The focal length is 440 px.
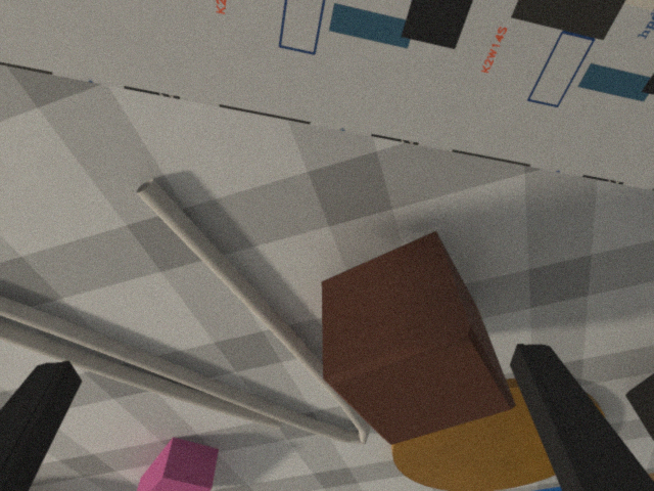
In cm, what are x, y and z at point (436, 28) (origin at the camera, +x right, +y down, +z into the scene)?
(2.0, -4.0, 8.0)

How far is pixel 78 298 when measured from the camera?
0.463 feet

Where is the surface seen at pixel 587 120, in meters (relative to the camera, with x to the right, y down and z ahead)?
(0.054, -0.026, 0.091)

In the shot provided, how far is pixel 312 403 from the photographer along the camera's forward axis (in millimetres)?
182

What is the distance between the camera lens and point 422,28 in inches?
3.14

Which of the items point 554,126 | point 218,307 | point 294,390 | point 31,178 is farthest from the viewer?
point 294,390

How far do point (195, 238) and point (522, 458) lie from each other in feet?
0.61

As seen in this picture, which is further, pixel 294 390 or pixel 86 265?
pixel 294 390

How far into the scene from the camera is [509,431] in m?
0.19

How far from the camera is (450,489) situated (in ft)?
0.74

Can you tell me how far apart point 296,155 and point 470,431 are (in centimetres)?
14.7

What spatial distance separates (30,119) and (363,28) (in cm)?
8.1

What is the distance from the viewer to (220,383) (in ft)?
0.55

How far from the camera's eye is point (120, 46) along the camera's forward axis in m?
0.08

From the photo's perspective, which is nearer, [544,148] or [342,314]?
[544,148]

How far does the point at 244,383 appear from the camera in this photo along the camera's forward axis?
0.17 metres

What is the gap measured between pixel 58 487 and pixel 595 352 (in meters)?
0.26
